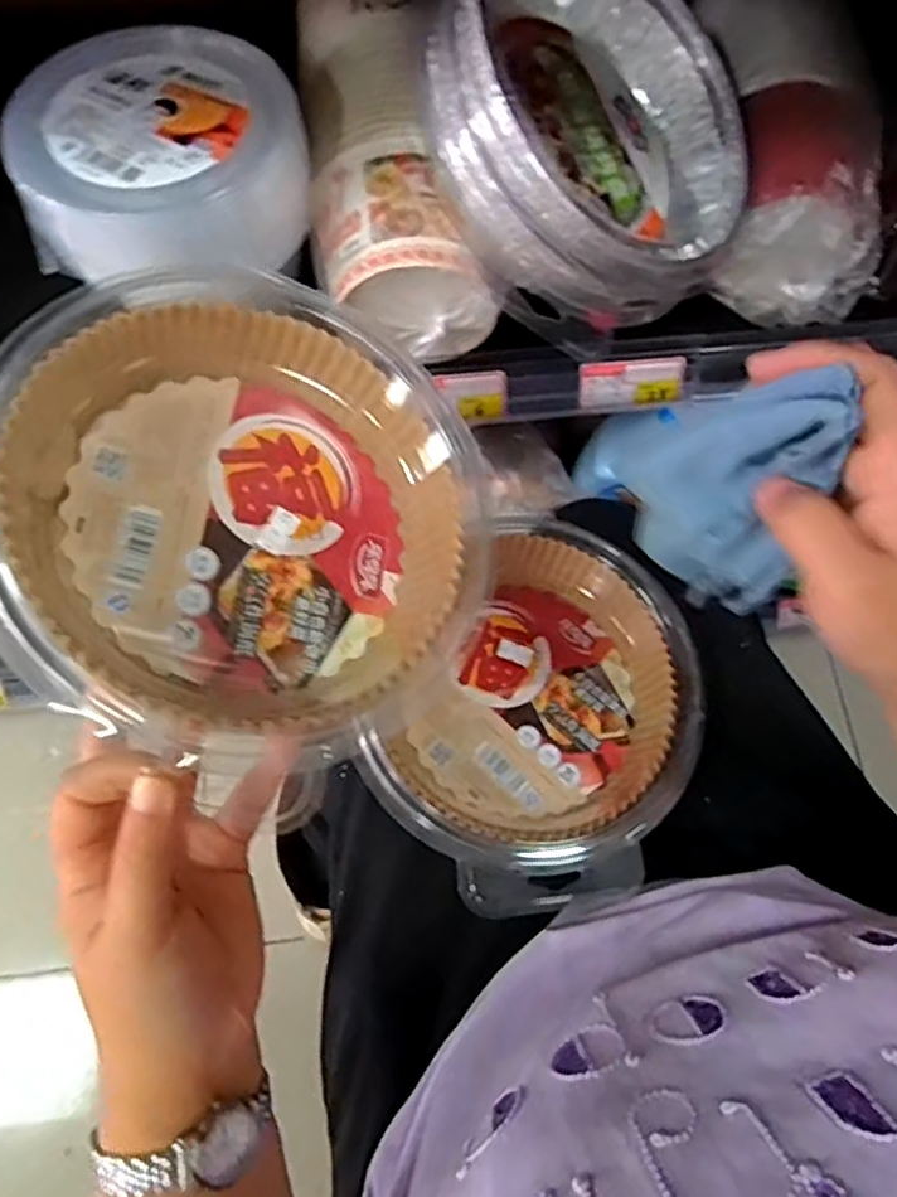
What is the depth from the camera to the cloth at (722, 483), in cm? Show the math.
Edge pixels: (745, 388), (744, 615)
Real size parallel to the image plane ~ 8.9 cm
Size in pixels = sqrt((745 - 744)**2 + (615 - 388)**2) = 227 px
Focal length ~ 780 px
Distance from the camera = focal length * real size / size in pixels = 780 * 8.9 / 227 = 30.6 cm
